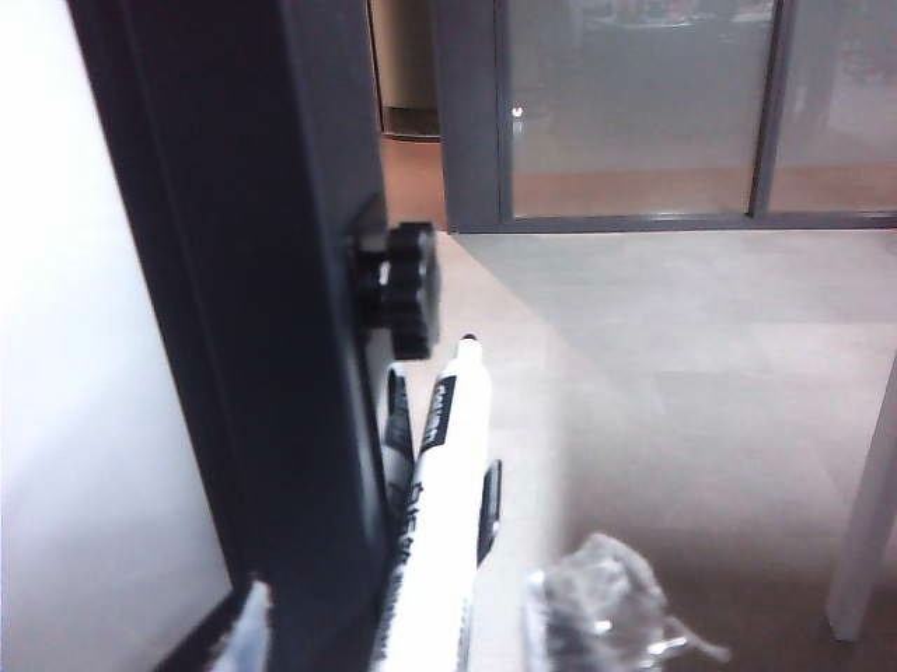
From the fingertips, how far forward (along the gripper axis) is the round black knob at [409, 290] (mm)? A rough figure will do.
25 millimetres
Looking at the wrist camera feed, what's the up/down separation between the round black knob at [409, 290] and the gripper's pointing line?
A) 36 millimetres down
B) 36 millimetres up
B) 36 millimetres up
